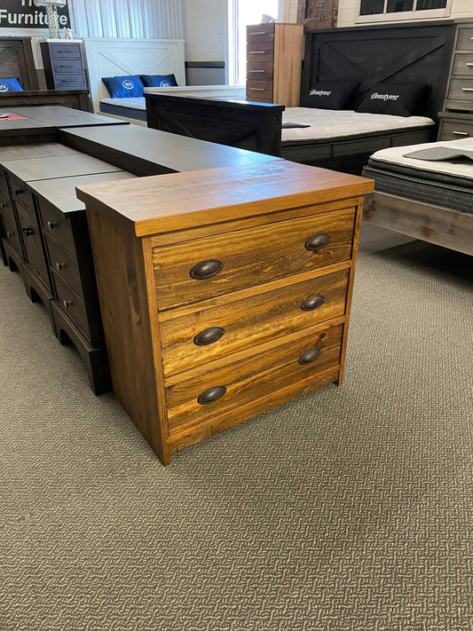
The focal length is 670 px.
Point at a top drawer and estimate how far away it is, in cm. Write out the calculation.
Position in the image: (250, 257)
Edges: (156, 280), (351, 231)
Span in pixels = √((351 − 156)² + (280 − 231)²) = 201 px
True span ≈ 68.7 cm
Depth = focal length × true span / span in pixels = 670 × 68.7 / 201 = 229.0 cm
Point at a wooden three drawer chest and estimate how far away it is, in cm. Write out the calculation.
Position in the image: (224, 291)
Edges: (128, 411), (319, 169)
Span in pixels = √((319 − 128)² + (411 − 169)²) = 308 px
True span ≈ 108.2 cm
Depth = focal length × true span / span in pixels = 670 × 108.2 / 308 = 235.4 cm
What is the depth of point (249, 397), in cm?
251.3
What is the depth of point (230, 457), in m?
2.46
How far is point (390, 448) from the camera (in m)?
2.50
